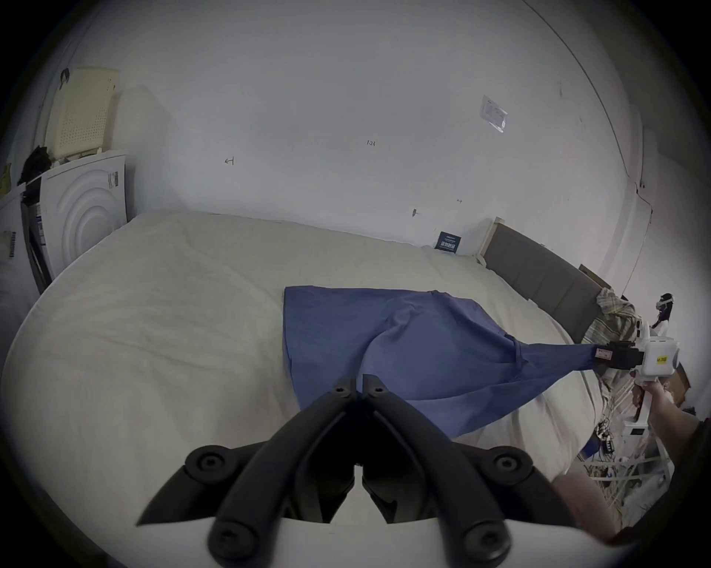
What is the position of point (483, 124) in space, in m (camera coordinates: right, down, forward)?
(0.749, -0.944, 0.856)

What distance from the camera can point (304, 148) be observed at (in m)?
0.822

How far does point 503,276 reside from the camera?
1.068 metres

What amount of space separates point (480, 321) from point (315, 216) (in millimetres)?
860

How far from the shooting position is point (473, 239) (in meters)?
1.279

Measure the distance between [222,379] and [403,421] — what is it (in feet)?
0.987

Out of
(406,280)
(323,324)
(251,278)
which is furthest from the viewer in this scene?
(406,280)

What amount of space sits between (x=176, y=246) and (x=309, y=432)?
70.4 centimetres

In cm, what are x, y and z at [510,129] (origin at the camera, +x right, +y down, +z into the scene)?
(100.6, -101.4, 87.3)

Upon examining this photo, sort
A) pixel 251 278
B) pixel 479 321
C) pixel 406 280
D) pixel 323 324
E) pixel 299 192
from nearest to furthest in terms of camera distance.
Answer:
pixel 323 324 → pixel 251 278 → pixel 479 321 → pixel 406 280 → pixel 299 192

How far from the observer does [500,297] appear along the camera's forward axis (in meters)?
0.805

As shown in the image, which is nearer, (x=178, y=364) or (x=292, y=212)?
(x=178, y=364)

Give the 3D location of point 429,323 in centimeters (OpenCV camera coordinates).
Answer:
(18.1, 9.4, 49.4)

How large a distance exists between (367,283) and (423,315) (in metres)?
0.188

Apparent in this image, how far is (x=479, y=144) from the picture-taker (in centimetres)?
92.7

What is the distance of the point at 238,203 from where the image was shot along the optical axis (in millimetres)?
885

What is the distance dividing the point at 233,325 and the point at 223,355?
0.070 metres

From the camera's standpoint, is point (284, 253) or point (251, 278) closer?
point (251, 278)

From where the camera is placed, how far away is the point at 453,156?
954 millimetres

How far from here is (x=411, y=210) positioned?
109.4 centimetres

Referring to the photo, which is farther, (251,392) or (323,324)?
(323,324)

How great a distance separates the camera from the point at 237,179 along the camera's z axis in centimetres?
82.2

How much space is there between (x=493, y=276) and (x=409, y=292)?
76.6 centimetres
